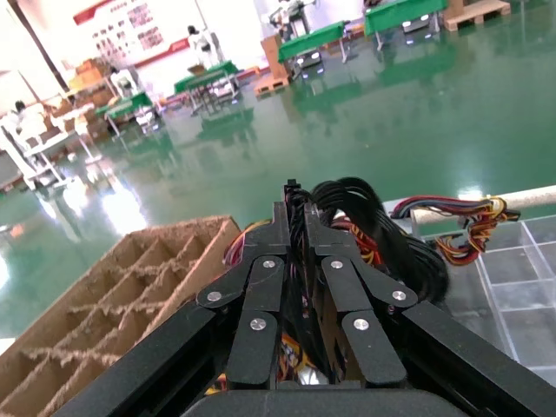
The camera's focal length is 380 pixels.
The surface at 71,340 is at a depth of 53.4 cm.
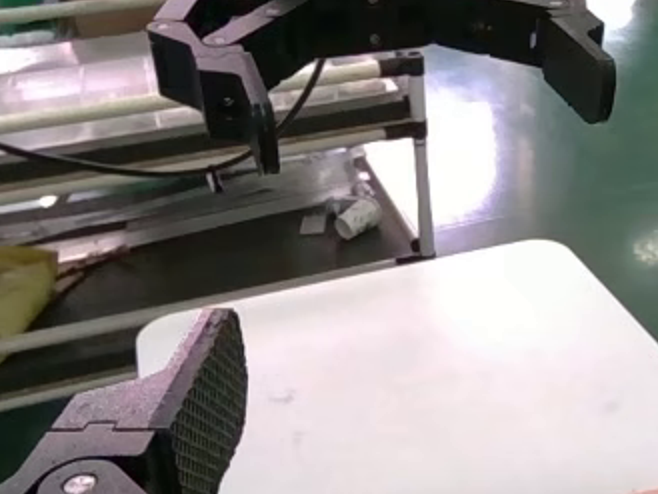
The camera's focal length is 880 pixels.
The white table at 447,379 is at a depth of 96.0 cm.
